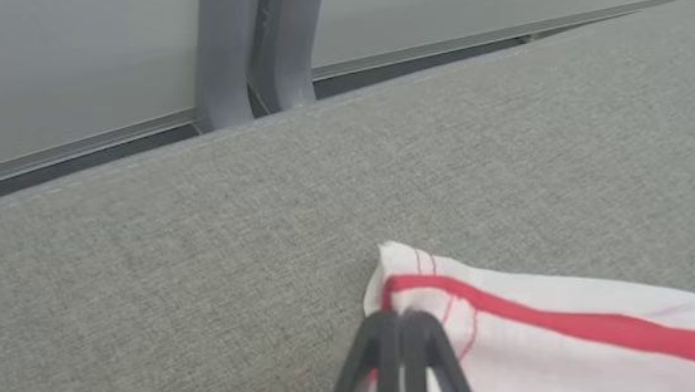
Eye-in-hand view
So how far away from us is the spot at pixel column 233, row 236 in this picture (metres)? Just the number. 0.199
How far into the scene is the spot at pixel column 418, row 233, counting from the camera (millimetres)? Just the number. 216
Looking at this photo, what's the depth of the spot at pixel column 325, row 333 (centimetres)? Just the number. 18.2
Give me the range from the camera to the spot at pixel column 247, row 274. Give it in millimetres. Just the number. 191
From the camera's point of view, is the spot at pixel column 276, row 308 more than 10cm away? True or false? true
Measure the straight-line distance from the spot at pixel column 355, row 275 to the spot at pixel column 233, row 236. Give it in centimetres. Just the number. 4.0
